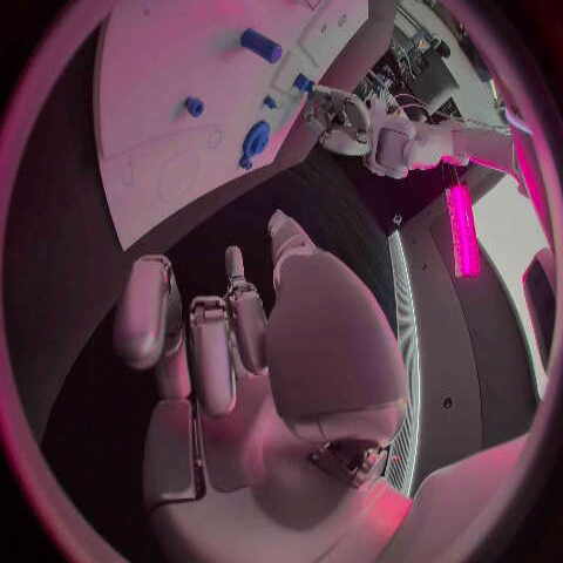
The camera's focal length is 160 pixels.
Q: What's the distance to the spot at (406, 252) from the camera position in m? Leave out the unit.
A: 1.910
Q: Estimate the distance between the camera and the spot at (415, 259). [m] Leave out the unit.
A: 1.678
Q: Tell me how far it is between the spot at (415, 259) and the spot at (250, 163). [m] Leave out the unit.
A: 2.417
